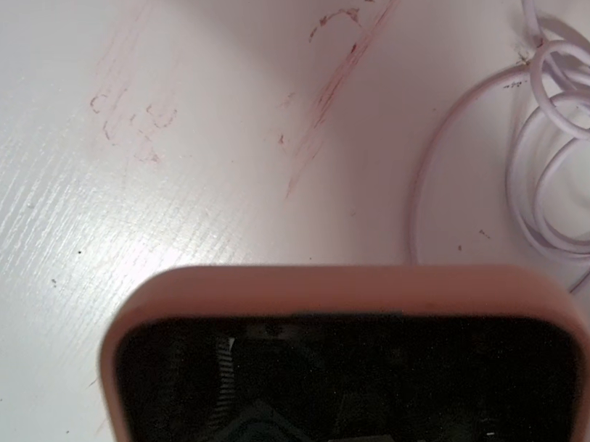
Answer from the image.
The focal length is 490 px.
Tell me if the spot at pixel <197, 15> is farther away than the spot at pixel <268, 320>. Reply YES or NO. YES
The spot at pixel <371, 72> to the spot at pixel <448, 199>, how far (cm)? about 6.4 centimeters
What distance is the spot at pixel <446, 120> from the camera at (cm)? about 19.8 centimeters
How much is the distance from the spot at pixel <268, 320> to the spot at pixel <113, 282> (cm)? about 15.4 centimeters
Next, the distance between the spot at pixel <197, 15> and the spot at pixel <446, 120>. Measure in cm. about 10.5 centimeters
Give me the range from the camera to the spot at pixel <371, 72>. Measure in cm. about 18.9 centimeters
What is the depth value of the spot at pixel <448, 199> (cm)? about 21.2 centimeters
